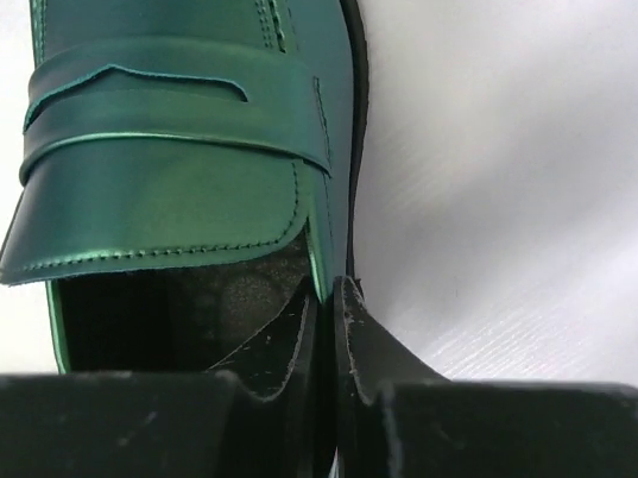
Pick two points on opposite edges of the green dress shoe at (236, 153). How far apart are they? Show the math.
True span ≈ 10.8 cm
Endpoints: (24, 153), (360, 153)
Apparent span = 360 - 24 = 336 px
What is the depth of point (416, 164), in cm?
18.3
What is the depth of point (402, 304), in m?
0.197
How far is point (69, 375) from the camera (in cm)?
3.5
